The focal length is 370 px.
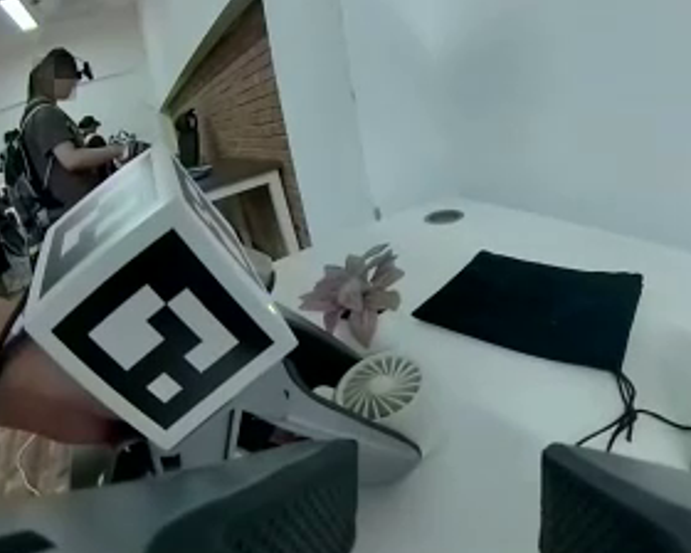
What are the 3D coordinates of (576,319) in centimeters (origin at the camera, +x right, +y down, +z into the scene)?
(20.2, 4.1, 28.7)

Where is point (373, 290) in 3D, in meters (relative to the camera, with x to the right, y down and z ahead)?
(0.022, 0.011, 0.298)

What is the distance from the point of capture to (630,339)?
25.0 cm

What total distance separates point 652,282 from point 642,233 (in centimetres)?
18.9

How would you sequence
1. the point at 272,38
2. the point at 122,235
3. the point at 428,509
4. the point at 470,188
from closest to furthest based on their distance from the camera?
the point at 122,235 → the point at 428,509 → the point at 470,188 → the point at 272,38

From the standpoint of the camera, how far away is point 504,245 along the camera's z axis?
46.3cm

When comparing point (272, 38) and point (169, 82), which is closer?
point (272, 38)

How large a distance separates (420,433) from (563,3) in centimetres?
58.8

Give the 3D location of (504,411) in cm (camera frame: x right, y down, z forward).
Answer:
(10.8, 9.8, 23.9)

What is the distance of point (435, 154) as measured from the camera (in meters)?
0.740

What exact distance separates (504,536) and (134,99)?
20.123 ft

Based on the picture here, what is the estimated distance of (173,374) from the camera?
0.404 ft

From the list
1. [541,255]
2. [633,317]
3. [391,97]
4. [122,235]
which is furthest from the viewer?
[391,97]

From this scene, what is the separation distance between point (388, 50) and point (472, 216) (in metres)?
0.352

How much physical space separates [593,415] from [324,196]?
0.808 meters

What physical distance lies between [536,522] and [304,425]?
0.136 meters

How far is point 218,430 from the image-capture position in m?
0.145

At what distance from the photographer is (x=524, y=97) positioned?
529 millimetres

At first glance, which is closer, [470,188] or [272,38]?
[470,188]

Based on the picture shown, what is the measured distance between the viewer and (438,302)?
1.243 feet

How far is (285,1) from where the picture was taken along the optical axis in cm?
75.6

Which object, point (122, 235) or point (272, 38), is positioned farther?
point (272, 38)

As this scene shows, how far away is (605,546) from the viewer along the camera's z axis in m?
0.054
